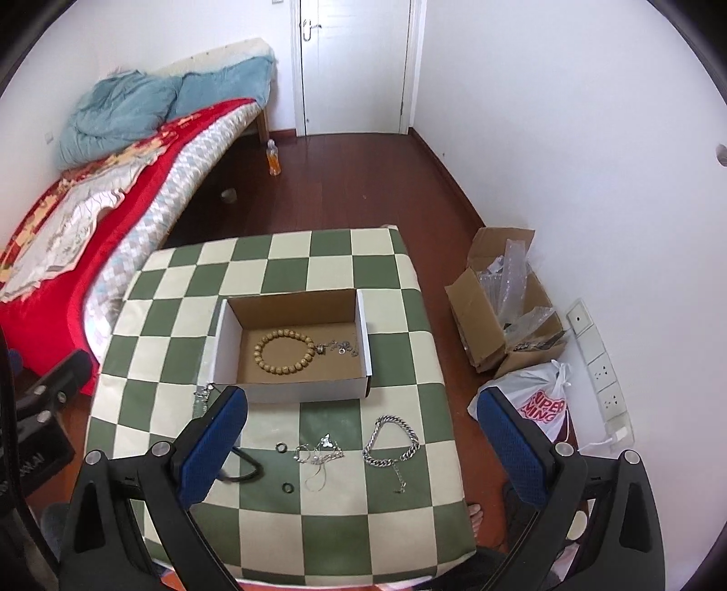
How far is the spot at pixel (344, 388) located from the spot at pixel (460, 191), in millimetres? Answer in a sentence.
The Euclidean distance from the spot at pixel (344, 388) to the spot at pixel (460, 191) measures 1416 mm.
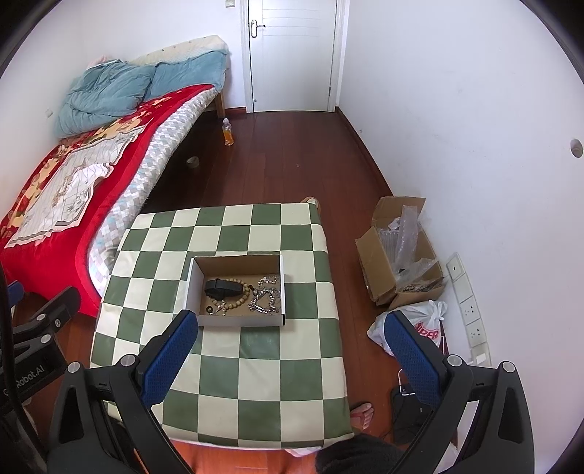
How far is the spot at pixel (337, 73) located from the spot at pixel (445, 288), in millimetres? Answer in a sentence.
The Euclidean distance from the spot at pixel (337, 73) to the spot at pixel (445, 288) measures 2153 mm.
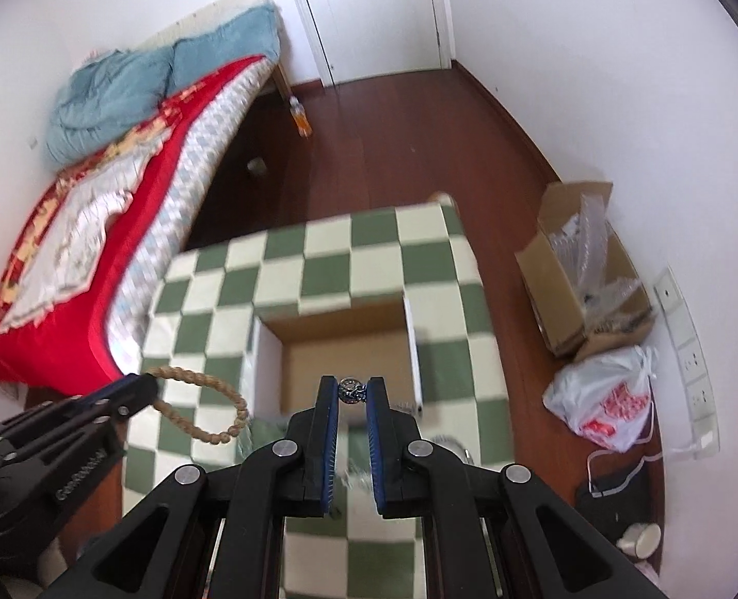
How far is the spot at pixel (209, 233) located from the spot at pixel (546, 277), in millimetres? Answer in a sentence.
The Euclidean distance from the spot at pixel (209, 233) to the spot at pixel (546, 277) measures 1317 mm.
